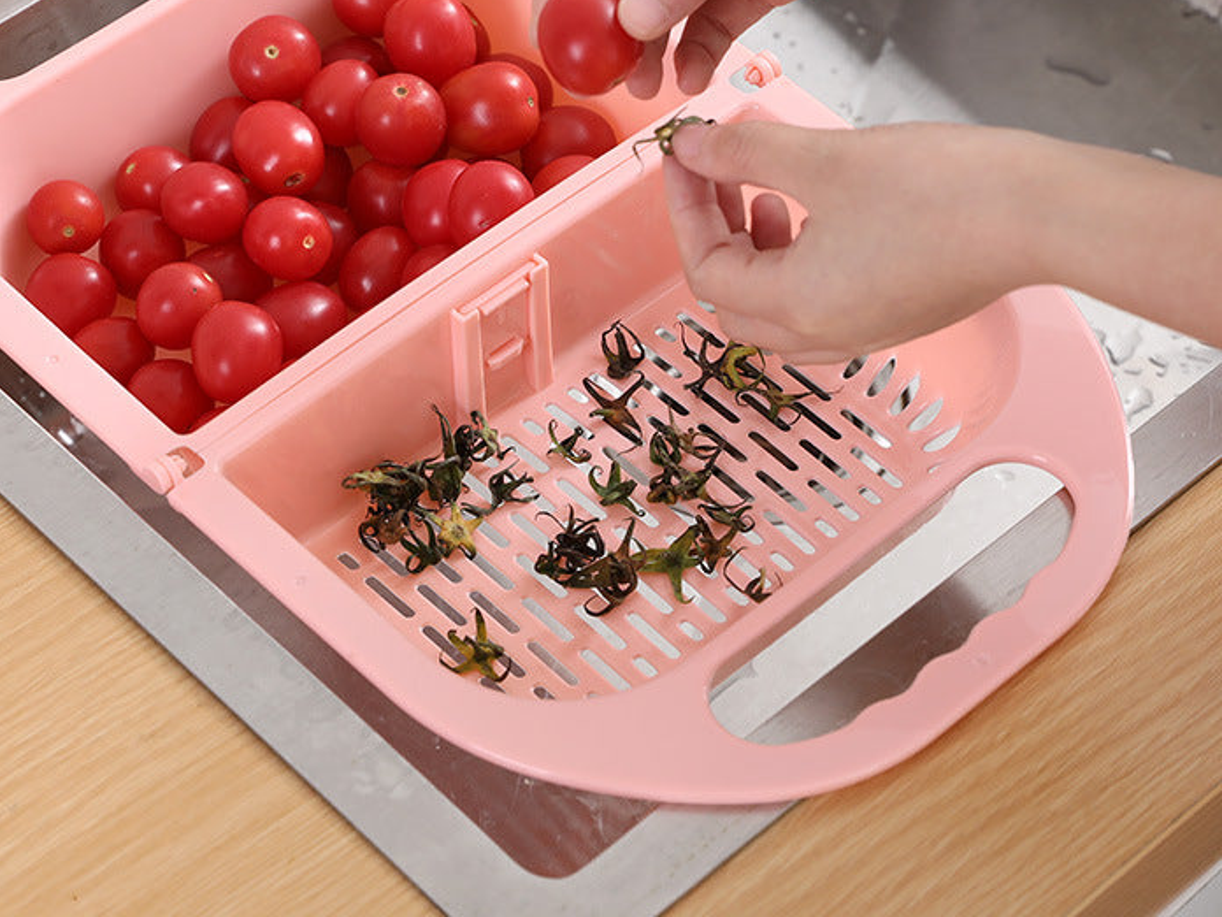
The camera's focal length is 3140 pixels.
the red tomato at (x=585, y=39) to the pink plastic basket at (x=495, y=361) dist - 0.11 m
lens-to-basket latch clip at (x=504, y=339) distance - 0.95 m
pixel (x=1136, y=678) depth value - 0.83 m
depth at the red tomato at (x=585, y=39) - 0.90 m
